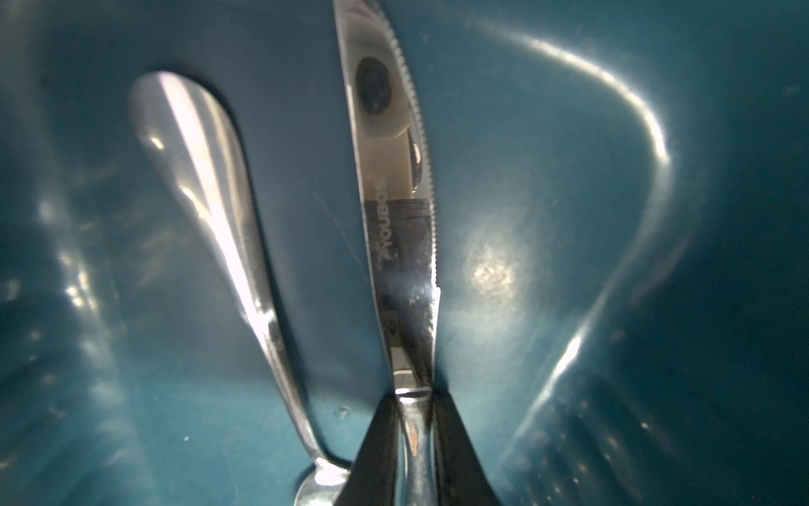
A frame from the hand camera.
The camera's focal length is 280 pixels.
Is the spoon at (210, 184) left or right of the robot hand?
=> left
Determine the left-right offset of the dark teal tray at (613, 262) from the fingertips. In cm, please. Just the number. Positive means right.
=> 5.4
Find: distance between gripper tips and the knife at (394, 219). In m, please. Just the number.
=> 0.065
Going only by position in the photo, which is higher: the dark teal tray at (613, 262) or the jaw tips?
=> the dark teal tray at (613, 262)
